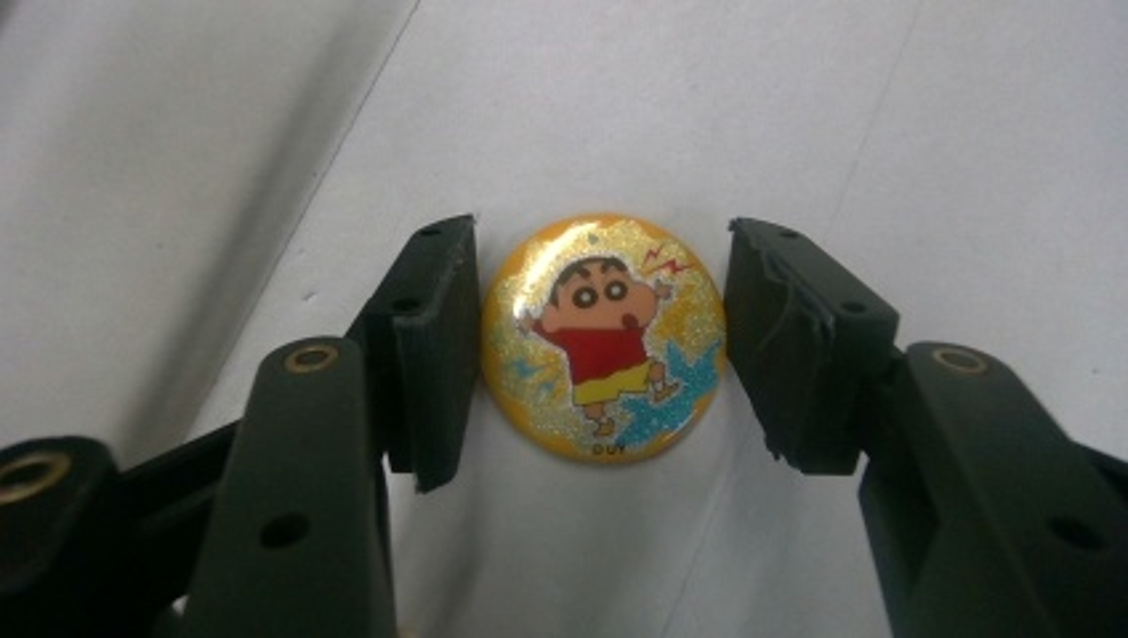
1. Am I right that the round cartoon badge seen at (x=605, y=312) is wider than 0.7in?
yes
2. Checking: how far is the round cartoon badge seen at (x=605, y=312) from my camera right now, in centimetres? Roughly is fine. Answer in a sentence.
The camera sees the round cartoon badge seen at (x=605, y=312) at a depth of 9cm.
